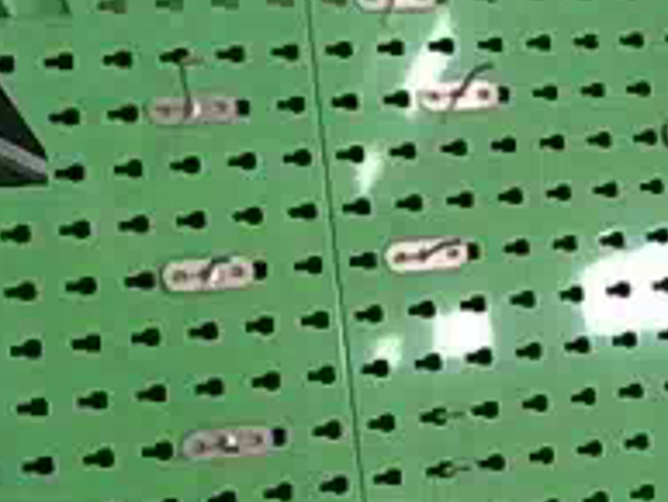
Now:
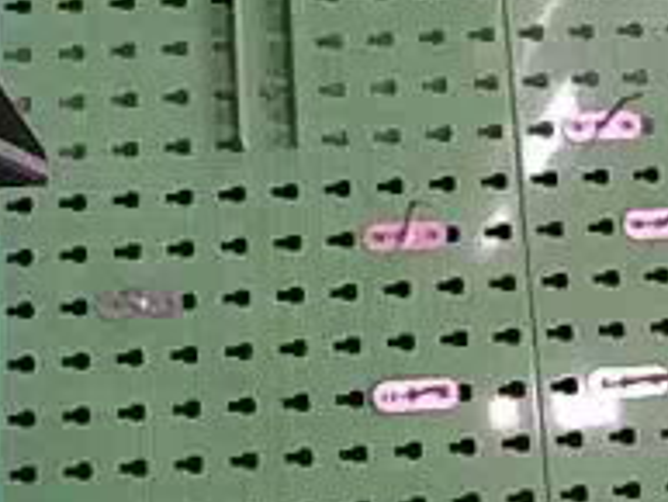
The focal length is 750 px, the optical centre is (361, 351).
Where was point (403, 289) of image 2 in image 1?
[192, 164]
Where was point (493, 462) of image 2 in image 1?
[291, 340]
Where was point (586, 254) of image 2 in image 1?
[382, 126]
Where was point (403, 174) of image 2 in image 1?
[188, 44]
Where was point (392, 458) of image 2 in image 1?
[186, 340]
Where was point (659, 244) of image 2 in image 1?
[454, 116]
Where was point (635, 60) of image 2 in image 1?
out of view
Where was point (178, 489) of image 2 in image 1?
out of view
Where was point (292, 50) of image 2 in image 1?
out of view
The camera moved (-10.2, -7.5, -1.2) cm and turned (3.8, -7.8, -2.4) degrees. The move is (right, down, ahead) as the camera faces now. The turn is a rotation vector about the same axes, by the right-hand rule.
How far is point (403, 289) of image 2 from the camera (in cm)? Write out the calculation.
Same point in image 1: (192, 164)
Lens distortion: small
Corrected for the turn = (192, 164) rotated by (-3.8, 7.8, 2.4) degrees = (305, 215)
Shift in x = 305 − 403 = -98 px
Pixels from centre = 305 − 361 = -56 px
Depth = (focal length × move right − pixels from centre × move ahead) / shift = (750 × (-10.2) − (-56) × (-1.2)) / (-98) = (-7650 − 67.2) / (-98) = -7717.2 / (-98) = 78.7 cm
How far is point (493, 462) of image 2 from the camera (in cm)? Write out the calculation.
Same point in image 1: (291, 340)
Lens distortion: small
Corrected for the turn = (291, 340) rotated by (-3.8, 7.8, 2.4) degrees = (393, 389)
Shift in x = 393 − 493 = -100 px
Pixels from centre = 393 − 361 = 32 px
Depth = (focal length × move right − pixels from centre × move ahead) / shift = (750 × (-10.2) − 32 × (-1.2)) / (-100) = (-7650 − (-38.4)) / (-100) = -7611.6 / (-100) = 76.1 cm
